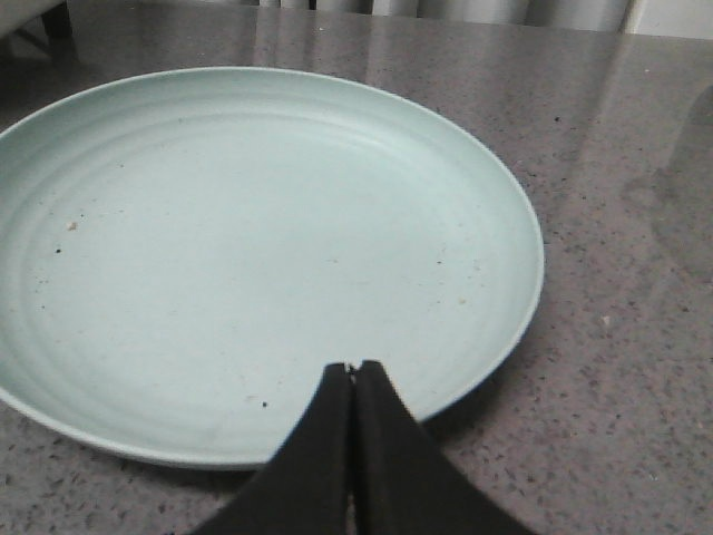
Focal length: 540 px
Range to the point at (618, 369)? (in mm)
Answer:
186 mm
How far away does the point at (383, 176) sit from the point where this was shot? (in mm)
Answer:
264 mm
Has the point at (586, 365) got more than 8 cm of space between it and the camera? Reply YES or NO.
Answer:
YES
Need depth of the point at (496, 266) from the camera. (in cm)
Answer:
21.3 cm
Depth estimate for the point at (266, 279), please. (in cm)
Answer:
20.3 cm
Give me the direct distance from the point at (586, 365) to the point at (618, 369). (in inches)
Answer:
0.4 in
